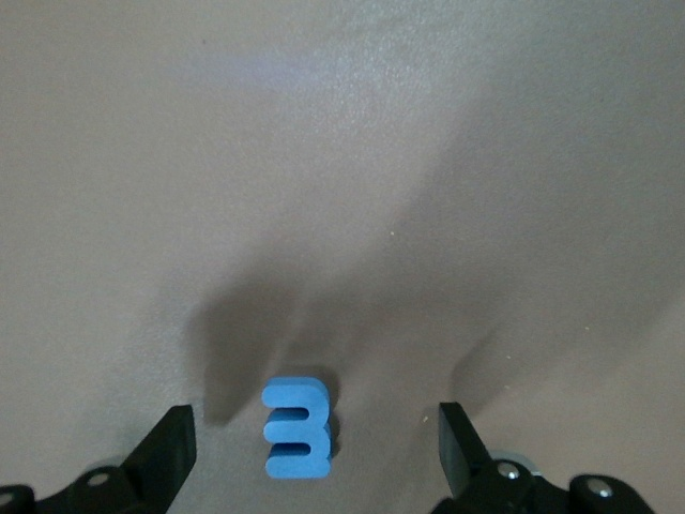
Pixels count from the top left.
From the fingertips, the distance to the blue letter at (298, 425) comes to 1.5 cm.
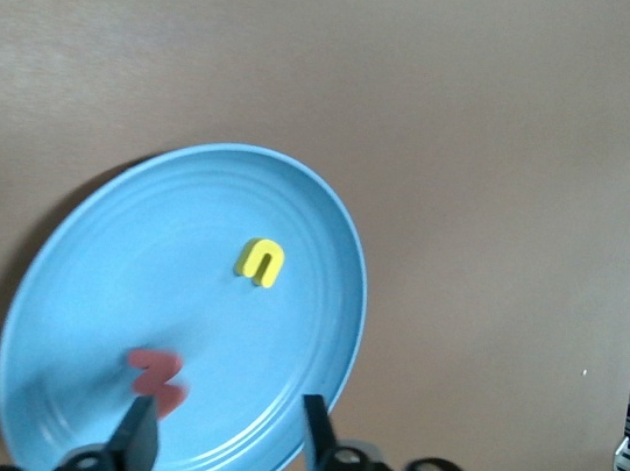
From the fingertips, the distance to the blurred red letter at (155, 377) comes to 6.7 cm.
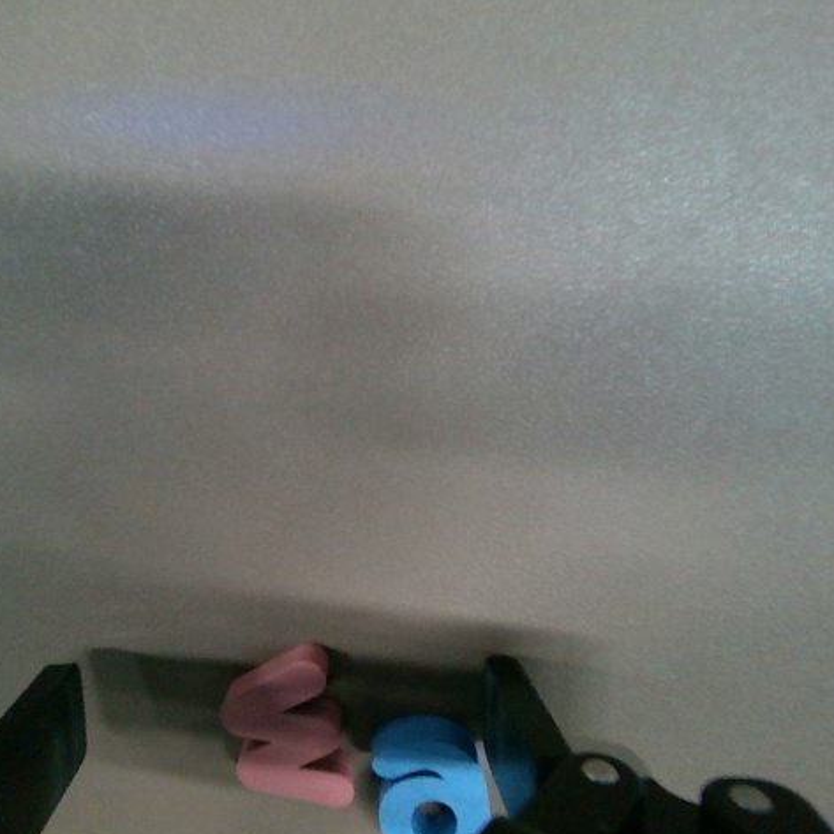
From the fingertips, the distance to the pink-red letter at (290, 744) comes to 2.1 cm.
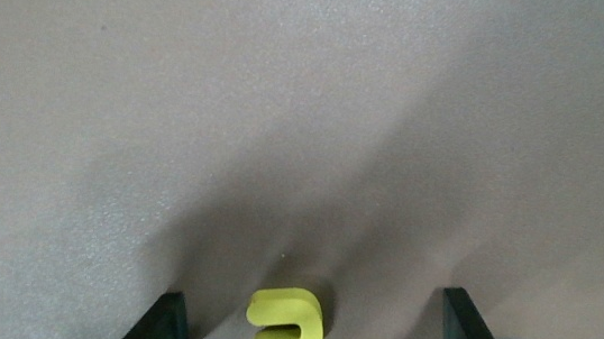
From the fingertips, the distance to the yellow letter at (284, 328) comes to 2.1 cm.
